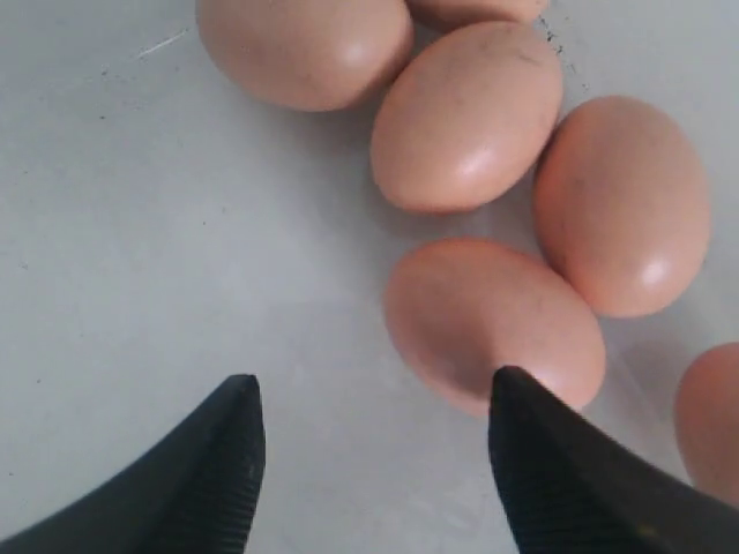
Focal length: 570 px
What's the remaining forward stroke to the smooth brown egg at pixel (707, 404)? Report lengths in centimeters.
2.0 cm
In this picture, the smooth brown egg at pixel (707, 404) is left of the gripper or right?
Right
